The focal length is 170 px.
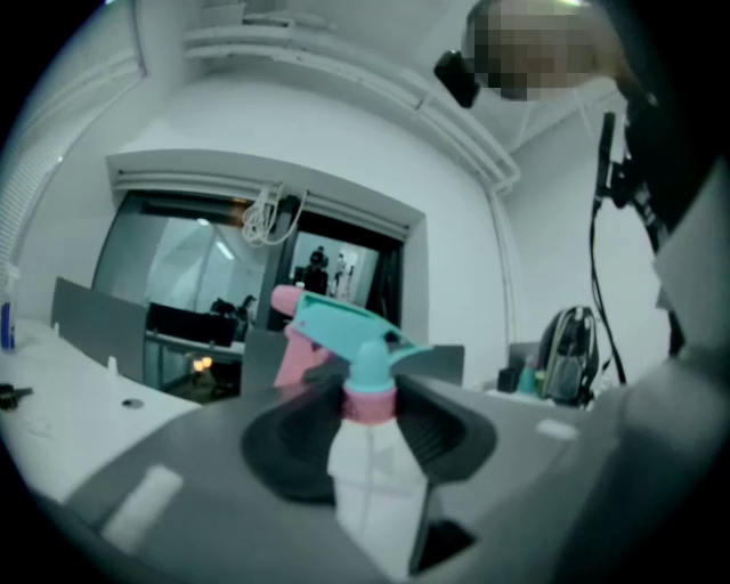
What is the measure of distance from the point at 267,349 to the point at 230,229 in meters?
1.16

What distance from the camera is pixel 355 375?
0.09 m

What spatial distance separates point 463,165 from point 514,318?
170.4cm

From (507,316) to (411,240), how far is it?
3.747ft

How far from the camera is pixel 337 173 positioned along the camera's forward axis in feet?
2.53

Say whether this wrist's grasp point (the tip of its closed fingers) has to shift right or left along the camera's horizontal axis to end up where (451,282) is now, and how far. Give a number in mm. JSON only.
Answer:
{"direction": "right", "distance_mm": 504}

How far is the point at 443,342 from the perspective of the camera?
86.3cm

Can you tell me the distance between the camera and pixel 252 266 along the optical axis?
1153mm

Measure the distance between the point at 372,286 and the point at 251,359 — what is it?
1057mm

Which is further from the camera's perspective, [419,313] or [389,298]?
[389,298]

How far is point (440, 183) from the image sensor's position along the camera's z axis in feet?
3.90

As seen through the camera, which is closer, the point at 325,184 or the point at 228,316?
the point at 325,184

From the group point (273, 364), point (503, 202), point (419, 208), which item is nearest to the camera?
point (273, 364)

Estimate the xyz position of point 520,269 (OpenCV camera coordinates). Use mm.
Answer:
(1603, -236, 1432)

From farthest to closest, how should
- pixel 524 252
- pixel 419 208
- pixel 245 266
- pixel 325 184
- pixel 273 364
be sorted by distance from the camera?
pixel 524 252 → pixel 245 266 → pixel 419 208 → pixel 325 184 → pixel 273 364

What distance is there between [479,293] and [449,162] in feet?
4.41

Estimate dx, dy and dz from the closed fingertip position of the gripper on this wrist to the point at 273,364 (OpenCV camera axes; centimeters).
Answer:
(-25.7, 13.9, 29.5)

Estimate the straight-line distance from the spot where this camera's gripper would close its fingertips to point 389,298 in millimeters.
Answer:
1049

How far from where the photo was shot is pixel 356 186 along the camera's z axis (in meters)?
0.82

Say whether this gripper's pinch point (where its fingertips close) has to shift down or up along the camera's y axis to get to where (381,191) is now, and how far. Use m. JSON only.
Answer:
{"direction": "up", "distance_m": 0.618}

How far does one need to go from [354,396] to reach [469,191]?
1996mm

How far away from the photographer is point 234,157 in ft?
1.92

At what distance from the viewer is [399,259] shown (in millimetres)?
1150

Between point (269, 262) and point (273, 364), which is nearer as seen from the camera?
point (273, 364)

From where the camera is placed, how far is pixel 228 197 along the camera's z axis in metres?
0.81

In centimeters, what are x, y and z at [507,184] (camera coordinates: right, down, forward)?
(159.2, -123.2, 143.5)

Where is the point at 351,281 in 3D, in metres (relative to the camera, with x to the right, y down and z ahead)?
(-0.118, -0.088, 1.344)
